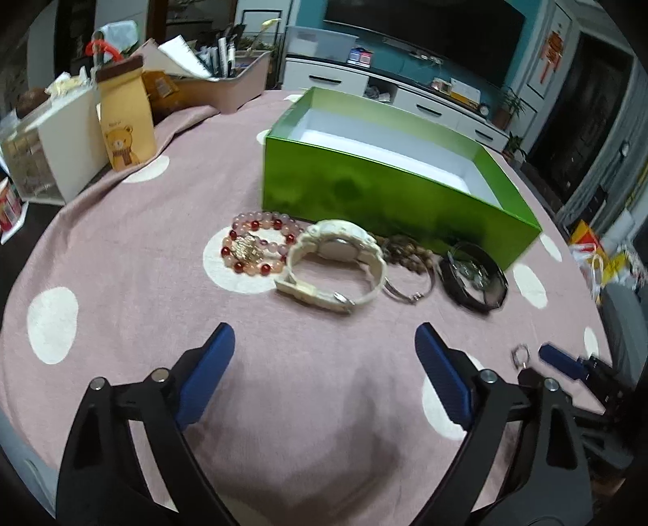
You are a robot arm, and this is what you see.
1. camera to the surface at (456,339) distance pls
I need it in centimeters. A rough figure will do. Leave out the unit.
17
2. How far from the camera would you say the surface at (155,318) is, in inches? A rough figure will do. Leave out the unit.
5
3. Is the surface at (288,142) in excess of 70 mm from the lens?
yes
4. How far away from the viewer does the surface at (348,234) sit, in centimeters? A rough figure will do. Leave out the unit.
16
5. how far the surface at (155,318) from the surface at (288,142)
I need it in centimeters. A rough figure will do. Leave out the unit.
15
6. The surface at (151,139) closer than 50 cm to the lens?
yes
